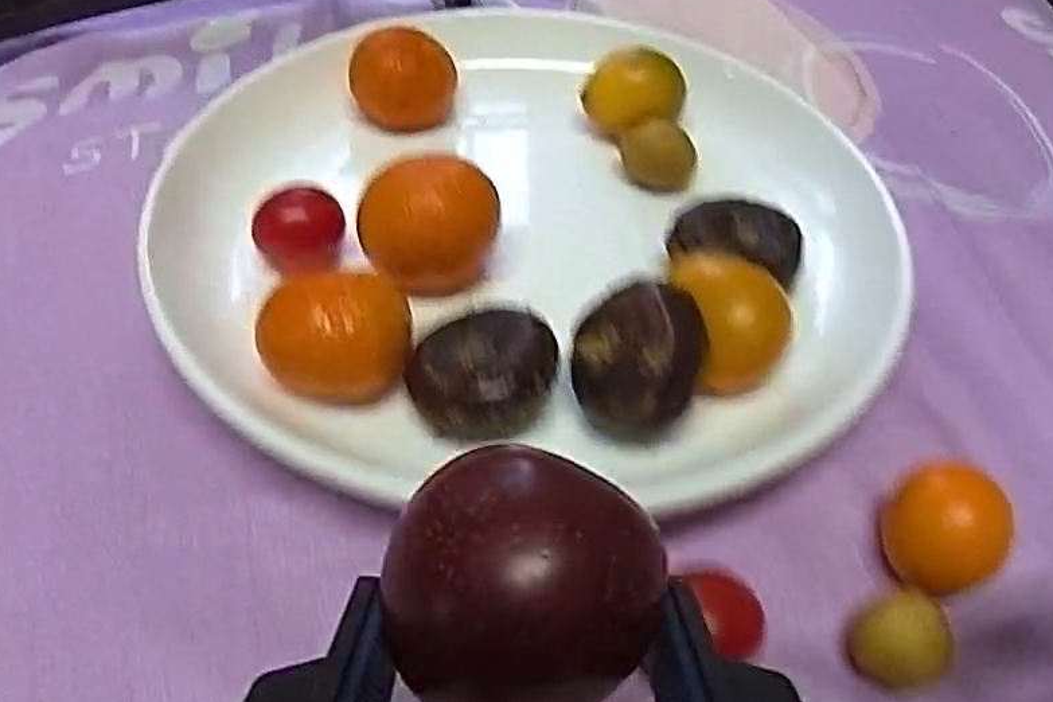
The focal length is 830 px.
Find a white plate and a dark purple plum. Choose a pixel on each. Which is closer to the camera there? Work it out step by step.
White plate: at (855, 214), depth: about 27.6 cm
Dark purple plum: at (519, 577), depth: about 9.9 cm
Comparison: 9.9 < 27.6
Closer to the camera: dark purple plum
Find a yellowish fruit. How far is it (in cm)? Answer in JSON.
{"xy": [899, 640], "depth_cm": 18.6}
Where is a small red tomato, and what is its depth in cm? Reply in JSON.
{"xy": [728, 611], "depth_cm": 18.4}
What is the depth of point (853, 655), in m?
0.196
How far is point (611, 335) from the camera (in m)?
0.216
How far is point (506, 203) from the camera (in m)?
0.298
